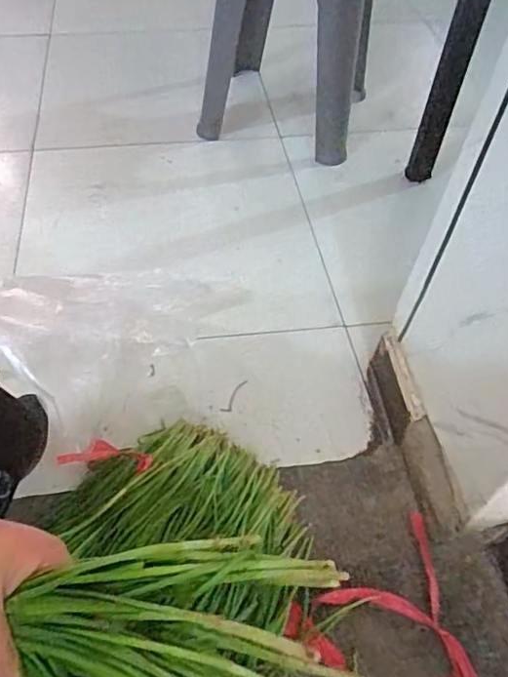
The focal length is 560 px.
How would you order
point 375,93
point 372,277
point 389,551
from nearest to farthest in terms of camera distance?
point 389,551 → point 372,277 → point 375,93

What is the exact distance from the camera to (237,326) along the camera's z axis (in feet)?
3.258

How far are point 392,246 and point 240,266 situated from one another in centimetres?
33.1

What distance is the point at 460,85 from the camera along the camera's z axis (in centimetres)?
112.9

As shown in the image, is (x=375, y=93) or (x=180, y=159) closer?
(x=180, y=159)

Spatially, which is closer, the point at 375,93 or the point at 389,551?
the point at 389,551

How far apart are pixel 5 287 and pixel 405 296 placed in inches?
24.21

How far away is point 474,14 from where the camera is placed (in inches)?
40.64

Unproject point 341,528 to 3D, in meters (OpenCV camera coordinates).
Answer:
(0.120, 0.261, 0.807)

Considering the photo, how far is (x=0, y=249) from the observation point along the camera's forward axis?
1.174 m

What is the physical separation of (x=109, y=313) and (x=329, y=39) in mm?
876

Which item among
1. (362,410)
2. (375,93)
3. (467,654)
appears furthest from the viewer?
(375,93)

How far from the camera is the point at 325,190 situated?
1.273 metres

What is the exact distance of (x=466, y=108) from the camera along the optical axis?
3.789 feet

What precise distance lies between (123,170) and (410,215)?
2.084 ft

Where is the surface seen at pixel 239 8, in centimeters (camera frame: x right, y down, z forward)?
(-3.1, -71.3, 116.8)

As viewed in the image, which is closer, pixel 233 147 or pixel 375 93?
pixel 233 147

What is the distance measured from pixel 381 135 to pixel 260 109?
1.095 feet

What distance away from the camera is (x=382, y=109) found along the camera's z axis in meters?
1.467

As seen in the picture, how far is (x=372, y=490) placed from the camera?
33.30 inches

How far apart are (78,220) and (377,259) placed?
0.636m

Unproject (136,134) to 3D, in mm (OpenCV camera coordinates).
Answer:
(-293, -509, 1352)

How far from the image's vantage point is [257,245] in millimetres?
1127
